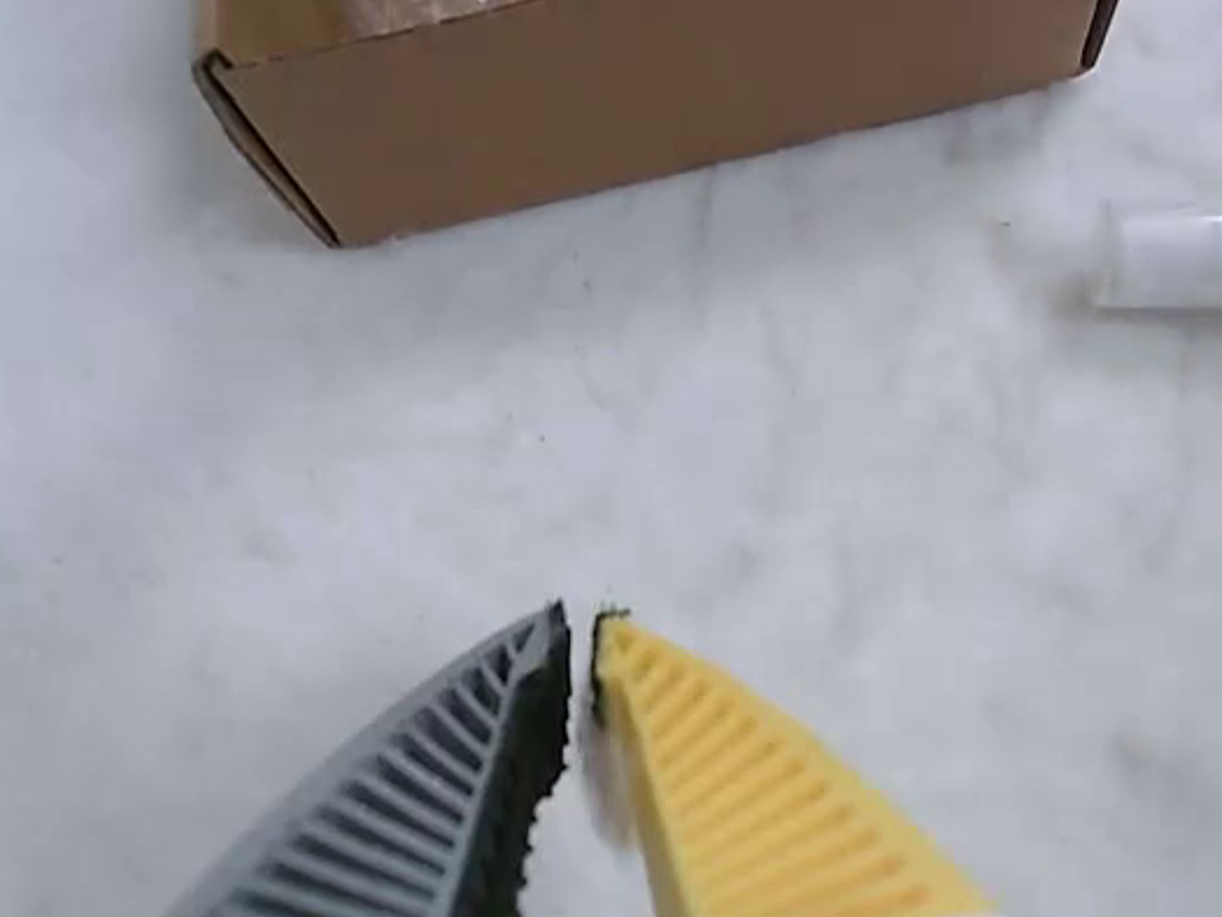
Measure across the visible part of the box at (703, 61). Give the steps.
True size ≈ 16.4 cm
Edge pixels: (194, 61), (1095, 61)
Size in the image = 1095 - 194 = 901 px
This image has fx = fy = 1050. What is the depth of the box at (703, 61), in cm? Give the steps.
Distance from the camera = focal length × true size / size in the image = 1050 × 16.4 / 901 = 19.1 cm
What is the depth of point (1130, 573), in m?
0.17
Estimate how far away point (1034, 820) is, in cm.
15.5
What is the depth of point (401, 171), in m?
0.20
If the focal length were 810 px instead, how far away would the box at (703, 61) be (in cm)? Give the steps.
Distance from the camera = focal length × true size / size in the image = 810 × 16.4 / 901 = 14.7 cm
